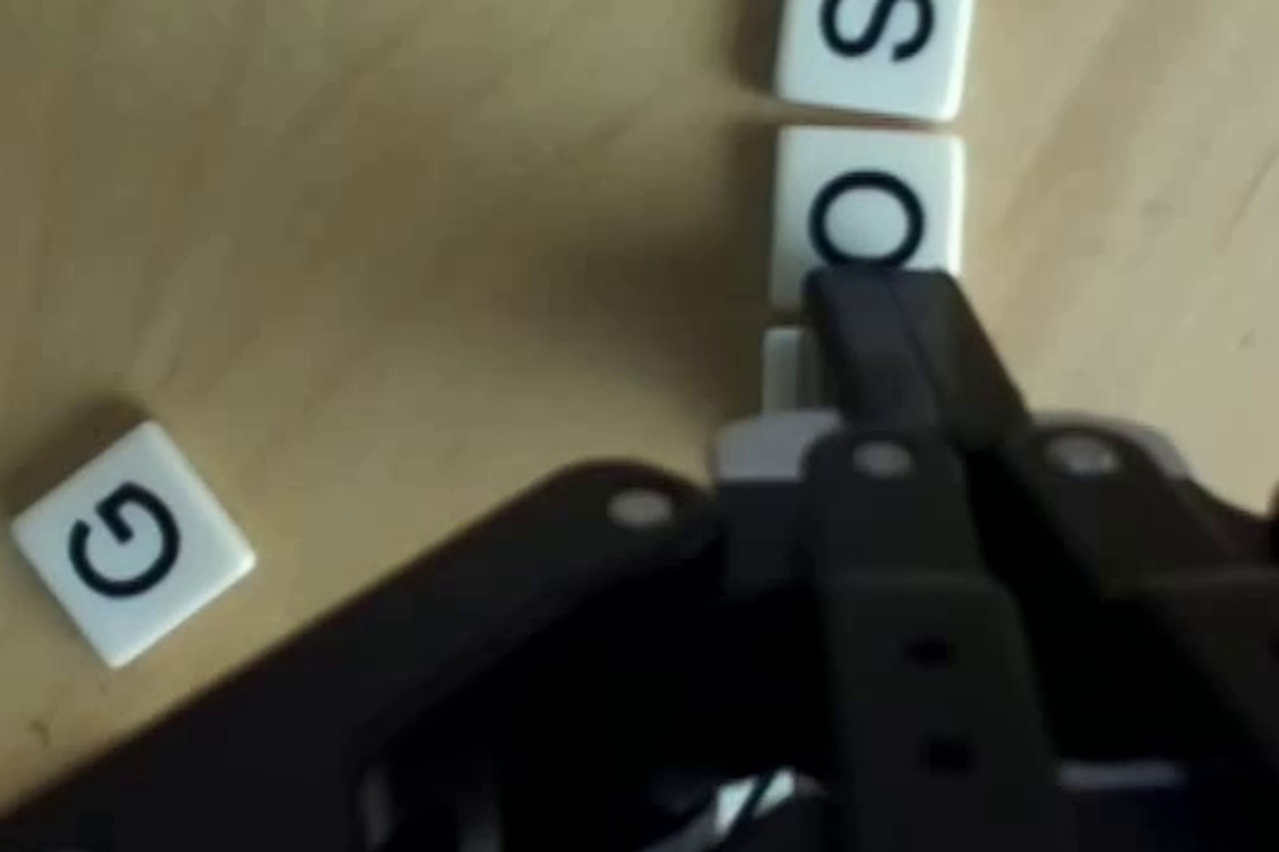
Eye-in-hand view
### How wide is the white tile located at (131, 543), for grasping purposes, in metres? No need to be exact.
approximately 0.02 m

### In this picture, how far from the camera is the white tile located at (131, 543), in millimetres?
approximately 175 mm

